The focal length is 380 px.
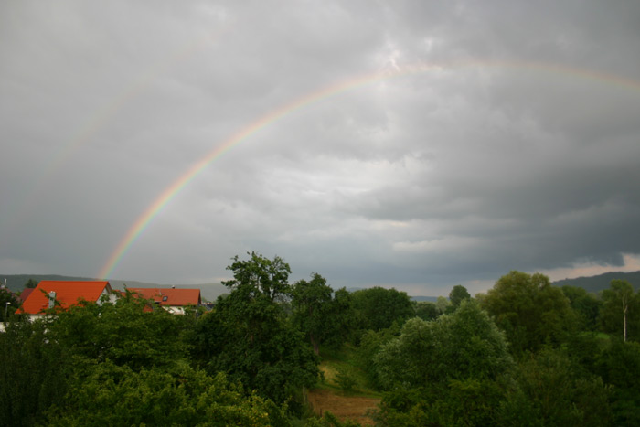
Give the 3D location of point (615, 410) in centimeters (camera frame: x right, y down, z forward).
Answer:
(1924, 1284, 2439)

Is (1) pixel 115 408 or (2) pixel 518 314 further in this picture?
(2) pixel 518 314

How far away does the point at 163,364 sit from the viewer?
75.6ft

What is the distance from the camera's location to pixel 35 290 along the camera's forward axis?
5359 cm

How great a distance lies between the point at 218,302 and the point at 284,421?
17620 mm

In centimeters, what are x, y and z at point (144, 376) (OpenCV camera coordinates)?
(-767, 713, 1642)

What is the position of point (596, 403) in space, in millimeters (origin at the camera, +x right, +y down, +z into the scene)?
(14369, 9880, 19484)

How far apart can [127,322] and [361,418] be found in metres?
21.4

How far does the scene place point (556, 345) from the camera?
4634 centimetres

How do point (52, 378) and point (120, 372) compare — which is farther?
point (120, 372)

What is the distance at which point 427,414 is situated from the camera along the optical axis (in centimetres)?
1738

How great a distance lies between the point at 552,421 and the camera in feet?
55.6

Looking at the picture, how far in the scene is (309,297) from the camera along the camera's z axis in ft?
184

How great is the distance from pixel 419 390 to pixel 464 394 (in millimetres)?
2945

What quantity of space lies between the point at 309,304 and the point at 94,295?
2948 cm

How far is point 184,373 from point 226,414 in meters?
5.25

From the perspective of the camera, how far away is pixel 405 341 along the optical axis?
2925 cm

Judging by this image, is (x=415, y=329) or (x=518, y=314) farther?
(x=518, y=314)

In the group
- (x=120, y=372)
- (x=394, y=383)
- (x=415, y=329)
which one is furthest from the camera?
(x=415, y=329)

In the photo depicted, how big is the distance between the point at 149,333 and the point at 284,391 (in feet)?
32.7

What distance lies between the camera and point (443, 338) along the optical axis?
28.5 m

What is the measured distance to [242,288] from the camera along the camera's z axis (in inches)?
1104

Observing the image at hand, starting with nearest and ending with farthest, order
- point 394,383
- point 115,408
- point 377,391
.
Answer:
1. point 115,408
2. point 394,383
3. point 377,391
